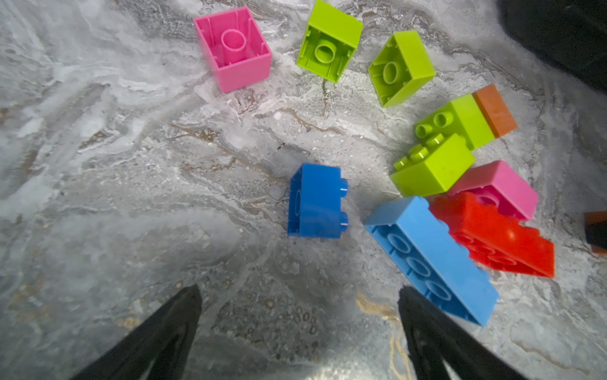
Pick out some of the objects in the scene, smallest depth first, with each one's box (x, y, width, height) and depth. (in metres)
1. blue toy brick: [287, 164, 61, 74]; 0.098 m
2. blue toy brick: [365, 196, 134, 130]; 0.104 m
3. orange toy brick: [430, 193, 125, 85]; 0.115 m
4. lime green toy brick: [390, 133, 85, 64]; 0.116 m
5. pink toy brick: [193, 7, 79, 86]; 0.122 m
6. lime green toy brick: [297, 0, 66, 83]; 0.125 m
7. pink toy brick: [447, 161, 92, 60]; 0.125 m
8. lime green toy brick: [415, 94, 80, 57]; 0.131 m
9. lime green toy brick: [368, 30, 68, 77]; 0.138 m
10. orange toy brick: [472, 84, 46, 54]; 0.139 m

